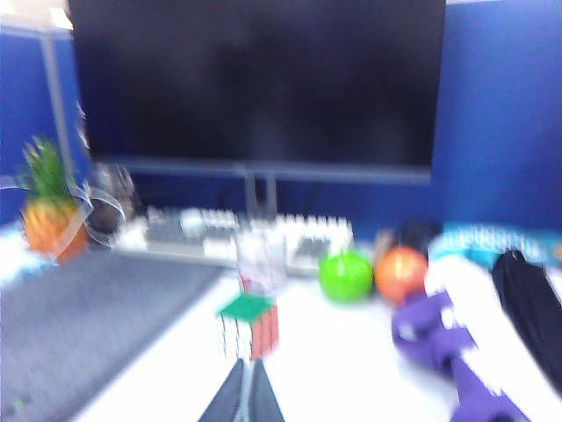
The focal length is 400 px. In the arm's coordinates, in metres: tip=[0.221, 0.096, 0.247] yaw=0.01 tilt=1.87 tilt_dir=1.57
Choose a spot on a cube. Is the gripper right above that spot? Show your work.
Cube: at (250, 326)
Where the gripper would land: below the image
Gap right in the image ≈ -0.037 m
Gap up in the image ≈ 0.304 m
Image right, in the arm's axes = (cos(yaw), sin(yaw)) = (cos(0.01), sin(0.01)) = (1.000, 0.010)
Image up, in the arm's axes = (-sin(yaw), cos(yaw)) = (-0.010, 1.000)
Move = gap right × image right + gap up × image up = -0.037 × (1.000, 0.010) + 0.304 × (-0.010, 1.000) = (-0.040, 0.304) m
Target = tip + move = (0.221, 0.096) + (-0.040, 0.304) = (0.181, 0.400) m
Distance to move = √((-0.040)² + 0.304²) = 0.307 m
Lined up (within 0.02 m)? 0.307 ≥ 0.02, so no
